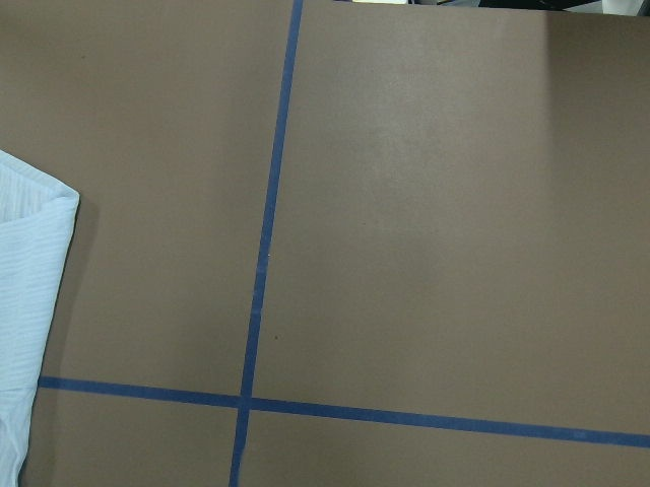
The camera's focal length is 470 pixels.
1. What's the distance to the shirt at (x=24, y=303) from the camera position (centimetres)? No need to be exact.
Its depth is about 42 centimetres.
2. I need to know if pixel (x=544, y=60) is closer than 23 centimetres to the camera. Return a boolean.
False
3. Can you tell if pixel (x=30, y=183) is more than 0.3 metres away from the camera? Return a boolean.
True
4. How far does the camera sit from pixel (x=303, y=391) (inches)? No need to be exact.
Roughly 16 inches.
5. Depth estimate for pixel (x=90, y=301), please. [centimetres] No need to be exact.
About 43 centimetres.
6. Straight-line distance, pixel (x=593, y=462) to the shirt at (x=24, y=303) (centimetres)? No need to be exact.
Around 51 centimetres, point to point.
